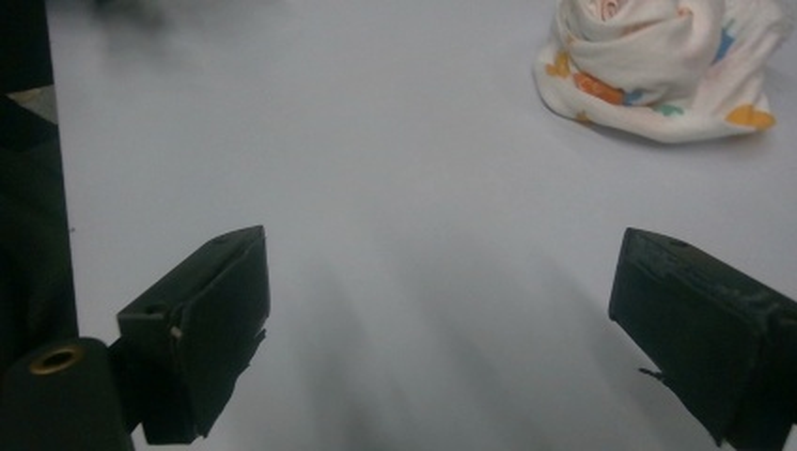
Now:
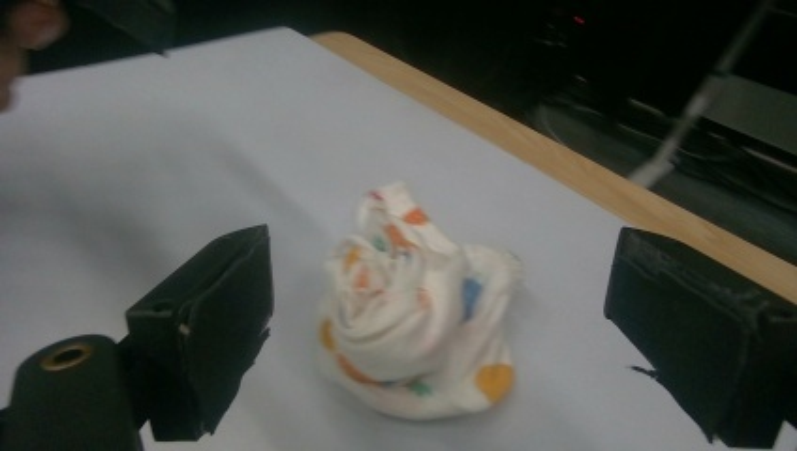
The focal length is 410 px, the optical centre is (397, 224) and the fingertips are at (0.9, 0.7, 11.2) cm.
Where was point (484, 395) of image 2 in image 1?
[740, 125]
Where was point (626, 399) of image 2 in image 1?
out of view
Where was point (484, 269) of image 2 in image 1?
[741, 15]
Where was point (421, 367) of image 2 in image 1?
[682, 72]
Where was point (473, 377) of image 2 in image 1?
[726, 115]
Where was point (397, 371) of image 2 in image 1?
[657, 71]
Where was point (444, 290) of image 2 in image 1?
[706, 7]
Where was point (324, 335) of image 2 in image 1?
[558, 66]
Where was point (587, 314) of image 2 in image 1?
out of view
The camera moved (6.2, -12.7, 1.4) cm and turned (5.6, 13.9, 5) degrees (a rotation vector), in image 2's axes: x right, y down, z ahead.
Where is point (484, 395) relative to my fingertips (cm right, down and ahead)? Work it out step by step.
Same point in image 1: (740, 125)
Lens distortion: small
Without the rotation = (740, 125) rotated by (-5.6, -13.9, -5) degrees = (586, 157)
Parallax in y = 157 - 395 = -238 px
Pixels from centre = 157 - 224 = -67 px
Depth = (focal length · move down - pixels from centre · move ahead) / parallax = (410 · (-12.7) - (-67) · 1.4) / (-238) = (-5207 - (-93.8)) / (-238) = -5113.2 / (-238) = 21.5 cm
Right of the camera = (x - centre x) · depth / focal length = (484 - 397) · 21.5 / 410 = 4.6 cm
Down from the camera = (y - centre y) · depth / focal length = (395 - 224) · 21.5 / 410 = 9.0 cm
From the fingertips = (right, down, depth) - fingertips = (4.6, 9.0, 21.5) - (0.9, 0.7, 11.2) = (3.7, 8.3, 10.3) cm
Between the fingers? no
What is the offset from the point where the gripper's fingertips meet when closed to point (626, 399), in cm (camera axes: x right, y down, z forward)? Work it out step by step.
Same point in image 1: out of view, so can't triangulate
Estimated depth ≈ 23.0 cm
Right of the camera ≈ 13.0 cm
Down from the camera ≈ 9.9 cm
From the fingertips = (right, down, depth) - fingertips = (13.0, 9.9, 23.0) - (0.9, 0.7, 11.2) = (12.1, 9.2, 11.8) cm
Between the fingers? no
